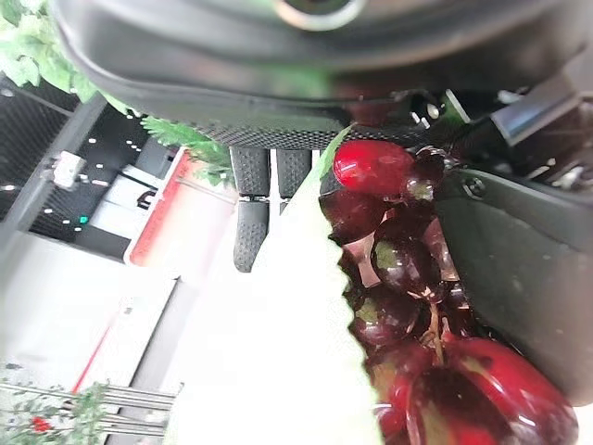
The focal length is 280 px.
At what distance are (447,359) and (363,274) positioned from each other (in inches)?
1.26

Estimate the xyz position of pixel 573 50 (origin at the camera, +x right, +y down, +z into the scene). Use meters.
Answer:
(0.045, -0.031, 0.047)

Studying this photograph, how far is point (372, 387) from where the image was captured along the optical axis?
68 millimetres

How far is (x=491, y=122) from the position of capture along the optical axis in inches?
2.22

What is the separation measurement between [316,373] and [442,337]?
4.2cm

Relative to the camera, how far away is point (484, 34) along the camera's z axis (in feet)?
0.144

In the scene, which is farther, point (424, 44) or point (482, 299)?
point (482, 299)

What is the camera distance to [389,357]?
80 mm

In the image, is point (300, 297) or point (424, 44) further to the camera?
point (300, 297)

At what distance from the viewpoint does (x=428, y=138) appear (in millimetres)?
70

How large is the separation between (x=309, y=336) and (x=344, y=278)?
16 millimetres

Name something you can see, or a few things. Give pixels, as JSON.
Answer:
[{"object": "pale green leaf", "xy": [296, 307]}]

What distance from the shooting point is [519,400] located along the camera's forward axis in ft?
0.214

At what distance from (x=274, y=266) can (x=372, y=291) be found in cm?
3.3

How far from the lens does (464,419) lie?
2.55 inches

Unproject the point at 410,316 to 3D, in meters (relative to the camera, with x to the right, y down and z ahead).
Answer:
(0.029, 0.024, 0.081)

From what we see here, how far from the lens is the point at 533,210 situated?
0.055m
